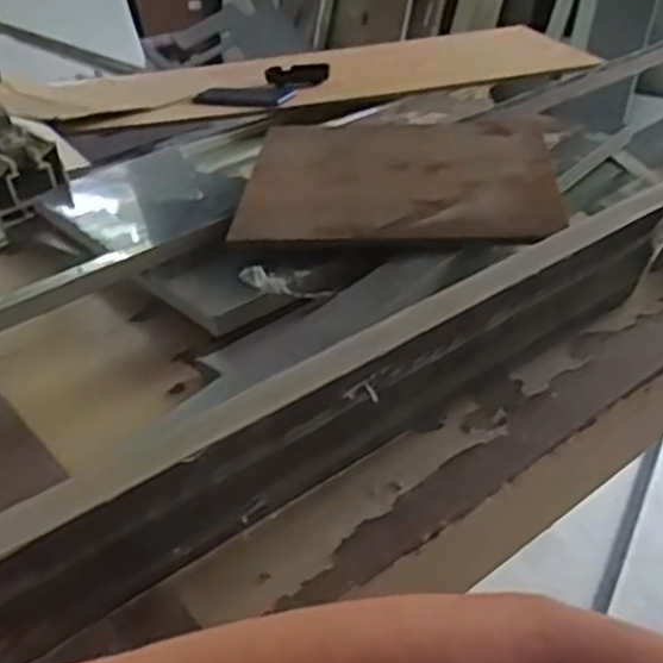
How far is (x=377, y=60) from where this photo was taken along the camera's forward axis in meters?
1.634

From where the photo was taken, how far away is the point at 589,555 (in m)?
1.650

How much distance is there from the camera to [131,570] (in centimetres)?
40.5

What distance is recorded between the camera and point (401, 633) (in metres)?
0.280

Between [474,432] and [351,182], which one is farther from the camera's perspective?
[351,182]

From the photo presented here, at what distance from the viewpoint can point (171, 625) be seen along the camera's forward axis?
437mm

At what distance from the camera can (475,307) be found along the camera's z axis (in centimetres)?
48.2

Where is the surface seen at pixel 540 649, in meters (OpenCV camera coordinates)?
(0.068, 0.103, 0.279)

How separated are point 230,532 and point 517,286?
214 millimetres

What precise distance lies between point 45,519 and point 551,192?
1.660 feet

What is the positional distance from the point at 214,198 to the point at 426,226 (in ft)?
0.777

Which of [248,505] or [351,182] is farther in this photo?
[351,182]

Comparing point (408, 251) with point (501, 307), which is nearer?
point (501, 307)

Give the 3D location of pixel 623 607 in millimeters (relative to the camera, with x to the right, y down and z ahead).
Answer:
(518, 490, 1517)

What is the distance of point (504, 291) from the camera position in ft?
1.612

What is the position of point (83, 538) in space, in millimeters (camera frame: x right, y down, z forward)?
(-101, 84, 353)

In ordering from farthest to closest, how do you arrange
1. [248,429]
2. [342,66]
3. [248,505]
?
1. [342,66]
2. [248,505]
3. [248,429]

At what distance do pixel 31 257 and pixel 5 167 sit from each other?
6.03 inches

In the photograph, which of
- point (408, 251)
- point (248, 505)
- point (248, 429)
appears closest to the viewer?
point (248, 429)

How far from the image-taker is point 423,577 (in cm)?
45.4

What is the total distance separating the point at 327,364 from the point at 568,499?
18.5 centimetres

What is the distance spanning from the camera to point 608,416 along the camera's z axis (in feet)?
1.802

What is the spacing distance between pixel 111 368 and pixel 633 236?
0.396 meters
